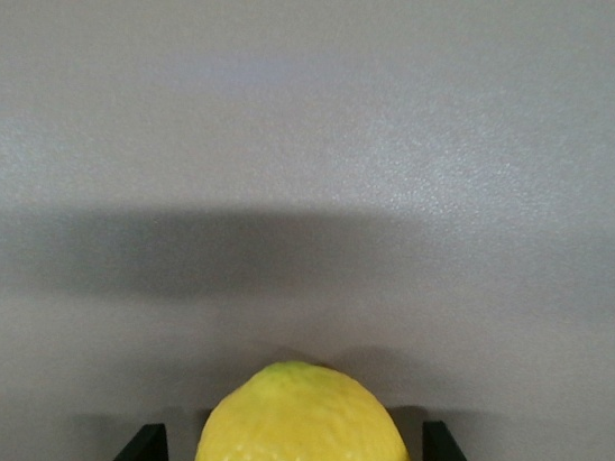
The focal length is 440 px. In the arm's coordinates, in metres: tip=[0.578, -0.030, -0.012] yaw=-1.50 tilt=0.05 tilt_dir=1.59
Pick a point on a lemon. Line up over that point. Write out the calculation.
Lemon: at (305, 460)
Spot straight below the gripper: (296, 428)
Offset right in the image ≈ 0.008 m
Offset up in the image ≈ 0.018 m (measured parallel to the ground, though from here the point appears below the landing spot)
Image right, in the arm's axes = (cos(yaw), sin(yaw)) = (cos(-1.50), sin(-1.50)) = (0.071, -0.997)
Image up, in the arm's axes = (-sin(yaw), cos(yaw)) = (0.997, 0.071)
Move = offset right · image right + offset up · image up = 0.008 · (0.071, -0.997) + 0.018 · (0.997, 0.071) = (0.019, -0.007) m
Target = tip + move = (0.578, -0.030) + (0.019, -0.007) = (0.597, -0.037) m
Distance to move = √(0.019² + (-0.007)²) = 0.02025 m
Lined up before moving (within 0.02 m)? 0.02025 ≥ 0.02, so no
